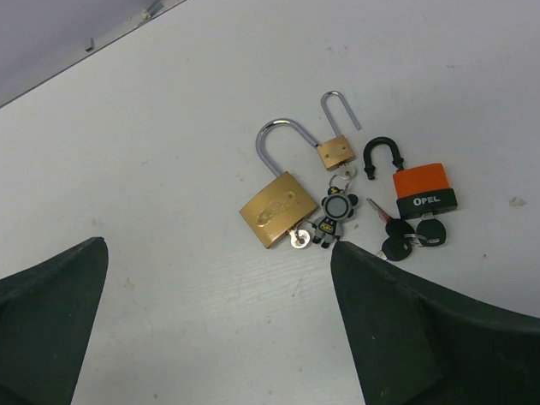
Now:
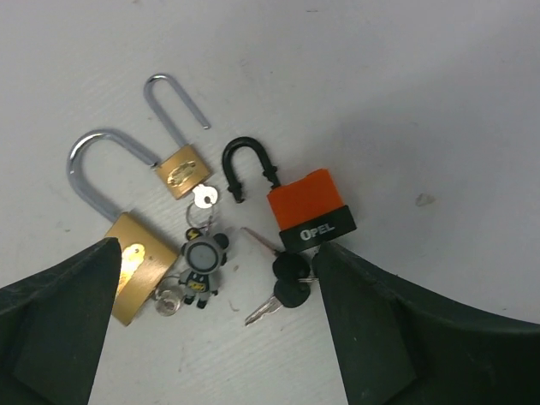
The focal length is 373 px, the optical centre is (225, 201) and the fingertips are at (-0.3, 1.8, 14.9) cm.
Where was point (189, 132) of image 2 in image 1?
[345, 129]
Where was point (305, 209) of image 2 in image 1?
[420, 185]
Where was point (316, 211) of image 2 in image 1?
[428, 187]
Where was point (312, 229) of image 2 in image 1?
[423, 198]
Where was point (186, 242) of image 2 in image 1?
[327, 196]
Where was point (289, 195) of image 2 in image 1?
[410, 175]
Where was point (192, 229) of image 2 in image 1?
[333, 187]
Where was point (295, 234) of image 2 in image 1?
[409, 200]
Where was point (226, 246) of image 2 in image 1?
[355, 204]
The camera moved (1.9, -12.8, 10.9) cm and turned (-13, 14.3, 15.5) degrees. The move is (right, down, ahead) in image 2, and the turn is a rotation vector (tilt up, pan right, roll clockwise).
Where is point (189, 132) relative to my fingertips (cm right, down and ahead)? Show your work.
Match in image 1: (345, 129)
Lens distortion: small
Without the rotation = (345, 129) rotated by (13, -14.3, -15.5) degrees = (218, 22)
Disparity in y = 22 - 132 = -110 px
Pixels from centre = 22 - 201 = -179 px
Depth = (focal length * move down - pixels from centre * move ahead) / disparity = (373 * (-12.8) - (-179) * 10.9) / (-110) = (-4774.4 - (-1951.1)) / (-110) = -2823.3 / (-110) = 25.7 cm
Right of the camera = (x - centre x) * depth / focal length = (189 - 225) * 25.7 / 373 = -2.5 cm
Down from the camera = (y - centre y) * depth / focal length = (132 - 201) * 25.7 / 373 = -4.8 cm
From the fingertips = (right, down, depth) - fingertips = (-2.5, -4.8, 25.7) - (-0.3, 1.8, 14.9) = (-2.2, -6.6, 10.8) cm
Between the fingers? no
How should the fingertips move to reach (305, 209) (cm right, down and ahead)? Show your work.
Match in image 1: (420, 185)
Lens distortion: small
Without the rotation = (420, 185) rotated by (13, -14.3, -15.5) degrees = (299, 66)
Disparity in y = 66 - 209 = -143 px
Pixels from centre = 66 - 201 = -135 px
Depth = (focal length * move down - pixels from centre * move ahead) / disparity = (373 * (-12.8) - (-135) * 10.9) / (-143) = (-4774.4 - (-1471.5)) / (-143) = -3302.9 / (-143) = 23.1 cm
Right of the camera = (x - centre x) * depth / focal length = (305 - 225) * 23.1 / 373 = 5.0 cm
Down from the camera = (y - centre y) * depth / focal length = (209 - 201) * 23.1 / 373 = 0.5 cm
From the fingertips = (right, down, depth) - fingertips = (5.0, 0.5, 23.1) - (-0.3, 1.8, 14.9) = (5.3, -1.3, 8.2) cm
Between the fingers? no
